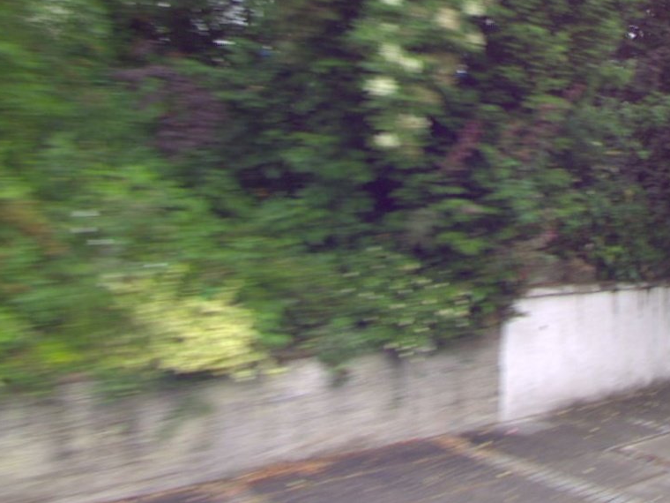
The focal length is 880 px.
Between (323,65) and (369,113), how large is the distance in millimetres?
479

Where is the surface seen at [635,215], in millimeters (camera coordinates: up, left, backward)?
(290, -2550, -7193)

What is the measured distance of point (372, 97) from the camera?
4.93 m

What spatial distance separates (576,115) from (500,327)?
7.28 ft

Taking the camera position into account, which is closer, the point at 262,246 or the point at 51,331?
the point at 51,331

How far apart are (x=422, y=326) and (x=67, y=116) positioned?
2.77 metres

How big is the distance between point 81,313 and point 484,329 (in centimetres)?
265

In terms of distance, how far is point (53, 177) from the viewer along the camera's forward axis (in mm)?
5346

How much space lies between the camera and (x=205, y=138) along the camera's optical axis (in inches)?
250

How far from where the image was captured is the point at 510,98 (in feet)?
19.2

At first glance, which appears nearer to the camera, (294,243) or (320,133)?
(294,243)

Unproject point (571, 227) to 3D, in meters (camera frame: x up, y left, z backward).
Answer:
(0.18, -1.88, -6.78)

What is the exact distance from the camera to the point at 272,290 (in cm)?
529

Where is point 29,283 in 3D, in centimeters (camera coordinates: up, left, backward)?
(-15, 150, -453)

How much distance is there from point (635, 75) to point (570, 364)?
275 centimetres

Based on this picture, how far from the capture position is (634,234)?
731 centimetres

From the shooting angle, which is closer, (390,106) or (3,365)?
(3,365)

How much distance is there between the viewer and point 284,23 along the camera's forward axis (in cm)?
546

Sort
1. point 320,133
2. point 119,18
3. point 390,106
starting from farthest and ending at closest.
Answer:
1. point 119,18
2. point 320,133
3. point 390,106

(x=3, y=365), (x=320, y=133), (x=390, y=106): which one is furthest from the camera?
(x=320, y=133)

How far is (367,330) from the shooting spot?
17.5 ft

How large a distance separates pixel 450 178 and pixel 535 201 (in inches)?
27.8

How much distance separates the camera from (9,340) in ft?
14.0
